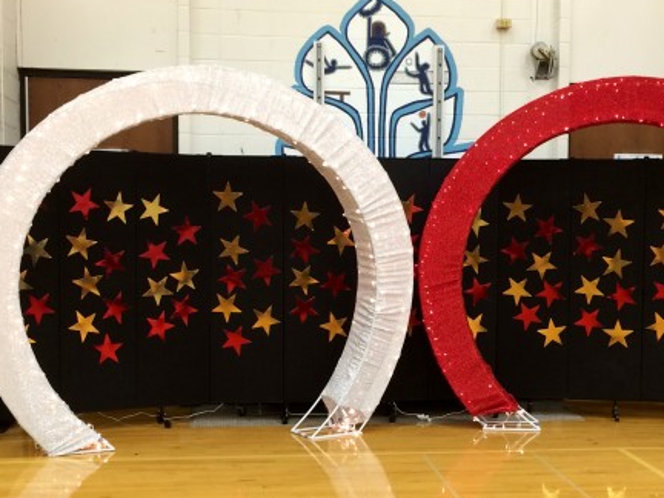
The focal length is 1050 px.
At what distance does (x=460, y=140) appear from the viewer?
7.61 meters

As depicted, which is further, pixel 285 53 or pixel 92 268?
pixel 285 53

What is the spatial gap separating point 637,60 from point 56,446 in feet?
16.1

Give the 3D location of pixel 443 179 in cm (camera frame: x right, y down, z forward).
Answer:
(67, -42, 630)

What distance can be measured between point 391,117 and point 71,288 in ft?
9.00

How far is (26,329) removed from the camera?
228 inches

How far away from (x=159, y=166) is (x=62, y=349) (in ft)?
3.83

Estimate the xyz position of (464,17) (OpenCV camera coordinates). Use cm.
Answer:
(96, -166, 761)

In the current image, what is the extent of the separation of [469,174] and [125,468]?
245 centimetres

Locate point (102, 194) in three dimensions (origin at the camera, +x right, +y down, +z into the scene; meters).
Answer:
(-1.29, -0.31, 5.99)

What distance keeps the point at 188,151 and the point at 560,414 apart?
122 inches

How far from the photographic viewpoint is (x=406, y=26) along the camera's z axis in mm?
7533

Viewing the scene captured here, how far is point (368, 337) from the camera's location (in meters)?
5.82

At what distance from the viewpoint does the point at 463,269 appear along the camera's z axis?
20.6ft

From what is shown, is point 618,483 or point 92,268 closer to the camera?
point 618,483

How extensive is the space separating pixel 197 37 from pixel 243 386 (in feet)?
8.62

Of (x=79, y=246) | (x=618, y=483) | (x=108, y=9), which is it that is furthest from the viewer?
(x=108, y=9)

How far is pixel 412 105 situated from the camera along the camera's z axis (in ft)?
24.8

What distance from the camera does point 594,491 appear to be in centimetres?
474

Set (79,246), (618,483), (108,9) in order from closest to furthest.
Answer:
1. (618,483)
2. (79,246)
3. (108,9)

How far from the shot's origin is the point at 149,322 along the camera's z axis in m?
6.06

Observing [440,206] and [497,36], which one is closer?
[440,206]

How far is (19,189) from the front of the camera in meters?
5.28
